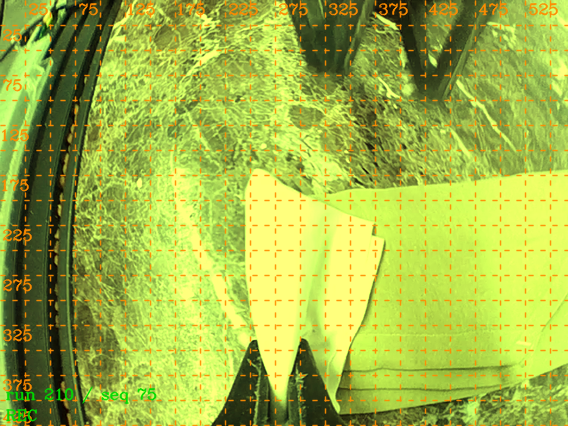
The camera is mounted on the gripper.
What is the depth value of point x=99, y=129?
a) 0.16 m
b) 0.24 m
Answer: a
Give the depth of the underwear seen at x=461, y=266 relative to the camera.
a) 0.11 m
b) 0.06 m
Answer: a
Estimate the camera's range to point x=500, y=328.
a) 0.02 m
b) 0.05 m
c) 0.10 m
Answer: c
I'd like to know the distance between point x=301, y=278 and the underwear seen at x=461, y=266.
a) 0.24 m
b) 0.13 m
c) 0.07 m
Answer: c
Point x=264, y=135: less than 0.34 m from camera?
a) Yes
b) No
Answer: a
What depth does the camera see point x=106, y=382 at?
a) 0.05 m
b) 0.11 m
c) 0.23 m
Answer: b
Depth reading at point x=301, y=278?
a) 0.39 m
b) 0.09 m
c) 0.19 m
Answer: b
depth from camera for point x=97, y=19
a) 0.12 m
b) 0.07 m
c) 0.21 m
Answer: c
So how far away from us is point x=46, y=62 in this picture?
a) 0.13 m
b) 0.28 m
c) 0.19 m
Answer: c
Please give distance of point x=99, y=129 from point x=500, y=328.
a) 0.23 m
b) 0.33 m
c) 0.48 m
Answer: a
